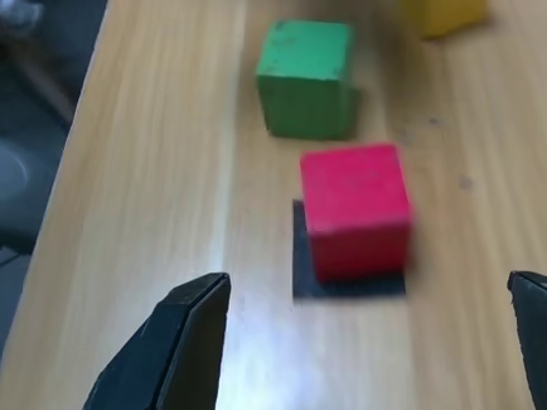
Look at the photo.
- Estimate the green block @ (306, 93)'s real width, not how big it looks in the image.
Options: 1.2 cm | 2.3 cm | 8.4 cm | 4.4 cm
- 4.4 cm
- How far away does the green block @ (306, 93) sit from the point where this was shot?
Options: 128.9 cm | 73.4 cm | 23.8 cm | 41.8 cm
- 23.8 cm
